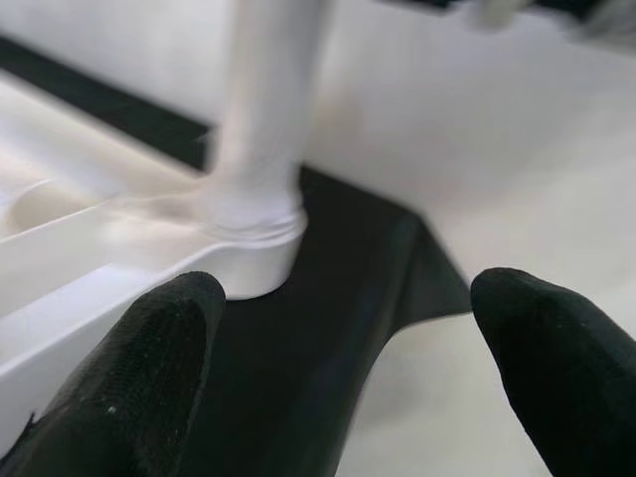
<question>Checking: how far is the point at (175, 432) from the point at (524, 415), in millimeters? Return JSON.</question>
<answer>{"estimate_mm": 66}</answer>
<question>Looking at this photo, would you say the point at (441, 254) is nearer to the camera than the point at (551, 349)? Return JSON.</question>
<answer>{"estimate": false}</answer>
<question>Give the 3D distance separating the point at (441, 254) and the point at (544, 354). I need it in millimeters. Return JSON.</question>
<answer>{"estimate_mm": 345}</answer>
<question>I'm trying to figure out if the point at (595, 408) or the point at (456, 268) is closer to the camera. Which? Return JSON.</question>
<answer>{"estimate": "point at (595, 408)"}</answer>
